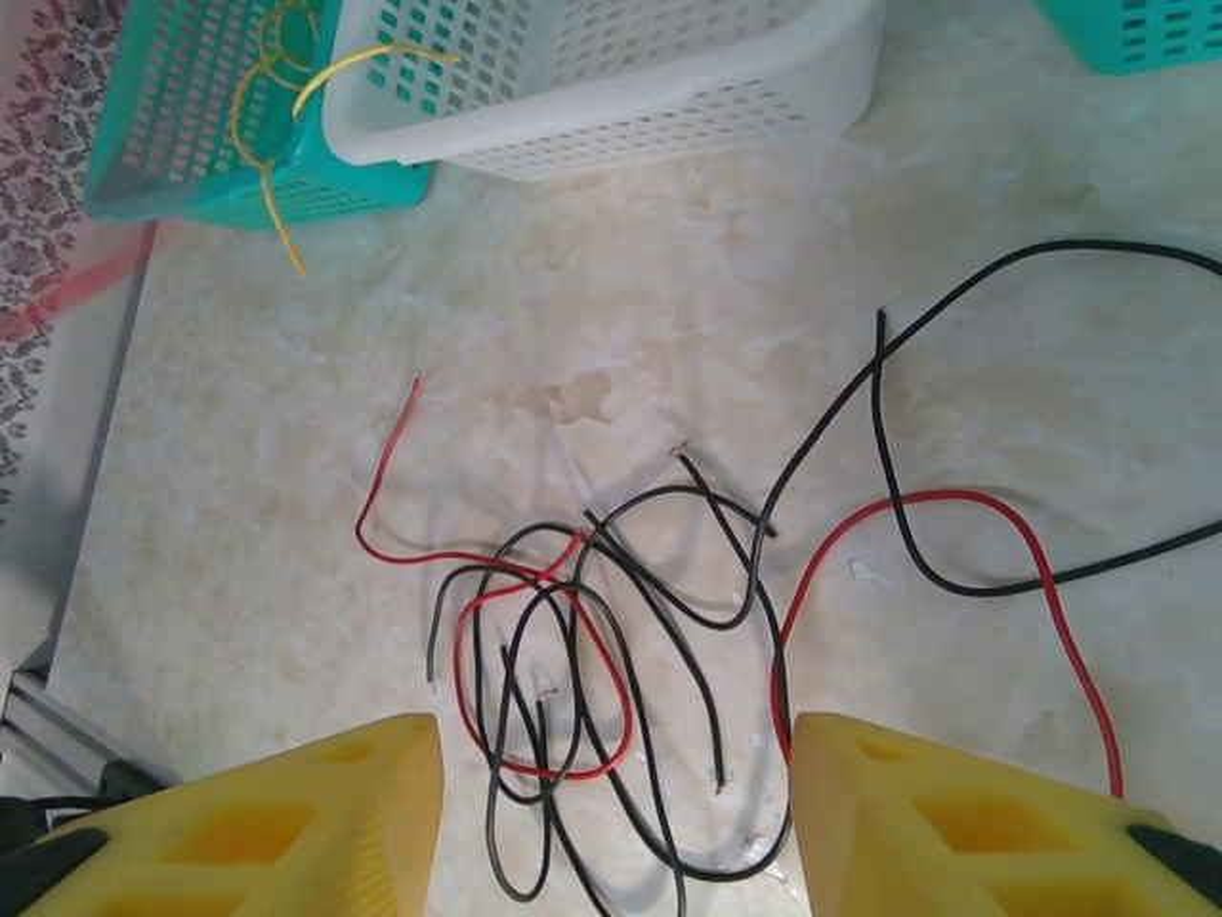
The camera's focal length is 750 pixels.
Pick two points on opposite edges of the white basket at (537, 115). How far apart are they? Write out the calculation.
Physical size ≈ 24.4 cm
Edges: (327, 90), (871, 90)
Apparent size = 871 - 327 = 544 px
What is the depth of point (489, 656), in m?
0.376
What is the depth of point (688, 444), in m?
0.334
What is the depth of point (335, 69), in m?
0.347
